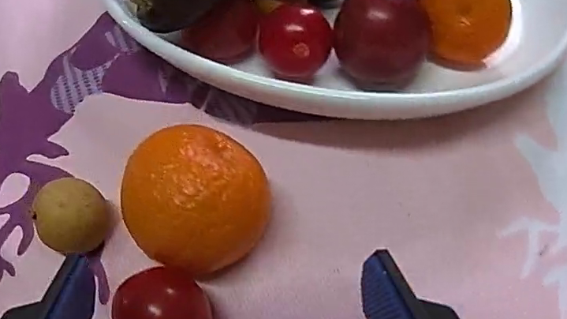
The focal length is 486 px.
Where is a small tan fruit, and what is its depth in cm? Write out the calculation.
Position in the image: (70, 215)
Edge pixels: (41, 187), (99, 246)
Size in pixels = sqrt((99 - 41)**2 + (246 - 187)**2) = 83 px
True size ~ 2.7 cm
Distance = focal length * true size / size in pixels = 486 * 2.7 / 83 = 15.8 cm
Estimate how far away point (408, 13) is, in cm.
16.9
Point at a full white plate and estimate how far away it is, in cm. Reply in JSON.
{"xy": [544, 46], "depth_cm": 17.6}
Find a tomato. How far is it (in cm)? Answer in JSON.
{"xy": [163, 318], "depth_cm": 12.7}
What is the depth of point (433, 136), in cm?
18.3
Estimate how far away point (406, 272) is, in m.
0.150
